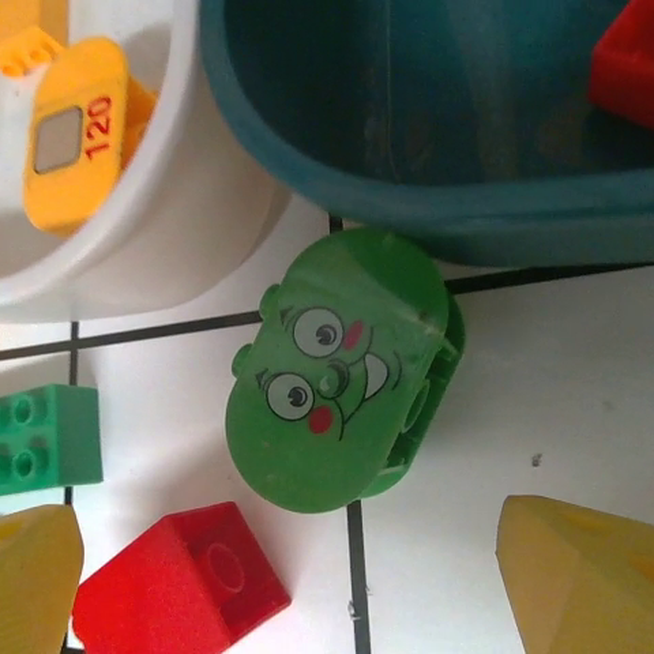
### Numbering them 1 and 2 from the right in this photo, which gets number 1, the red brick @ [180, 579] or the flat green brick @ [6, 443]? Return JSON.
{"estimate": "the red brick"}

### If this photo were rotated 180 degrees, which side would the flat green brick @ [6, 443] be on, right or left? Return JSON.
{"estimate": "right"}

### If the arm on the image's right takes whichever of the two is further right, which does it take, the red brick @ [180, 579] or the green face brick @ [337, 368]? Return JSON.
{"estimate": "the green face brick"}

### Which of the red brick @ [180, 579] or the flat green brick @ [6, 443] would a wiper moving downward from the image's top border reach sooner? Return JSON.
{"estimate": "the flat green brick"}

